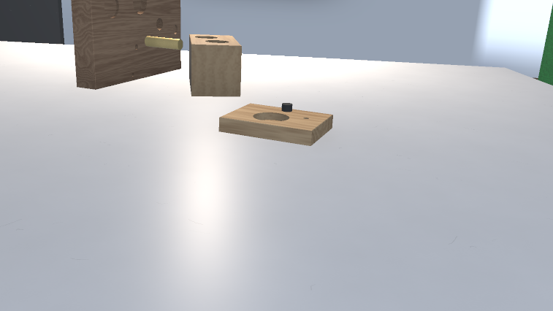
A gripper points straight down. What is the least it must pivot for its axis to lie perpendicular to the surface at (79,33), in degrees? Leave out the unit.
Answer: 90
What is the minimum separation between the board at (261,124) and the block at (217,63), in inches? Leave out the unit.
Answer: 3.6
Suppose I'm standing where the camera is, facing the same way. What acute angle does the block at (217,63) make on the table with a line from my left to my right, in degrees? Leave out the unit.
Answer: 80
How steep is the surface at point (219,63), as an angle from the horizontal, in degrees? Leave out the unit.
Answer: 90
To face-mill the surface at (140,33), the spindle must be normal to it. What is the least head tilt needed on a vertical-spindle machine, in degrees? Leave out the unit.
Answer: 90
